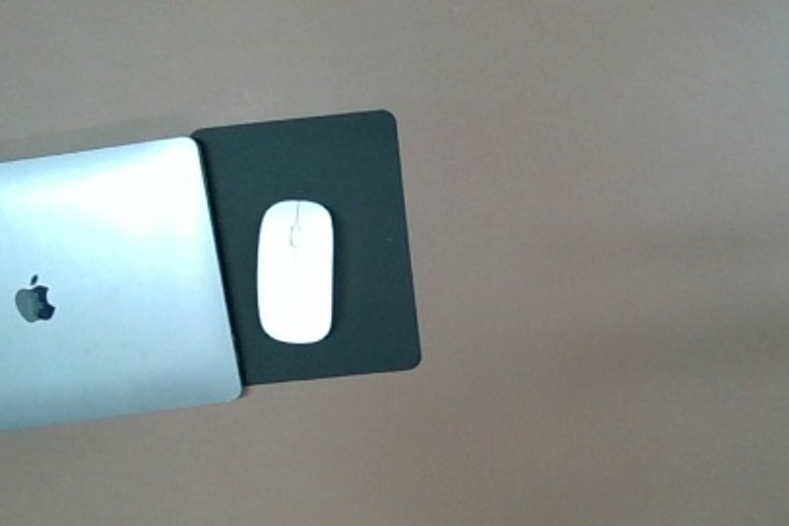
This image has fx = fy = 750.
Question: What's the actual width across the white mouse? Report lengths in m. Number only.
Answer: 0.057

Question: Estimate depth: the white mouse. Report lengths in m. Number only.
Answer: 0.579

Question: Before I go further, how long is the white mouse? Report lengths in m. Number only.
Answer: 0.111

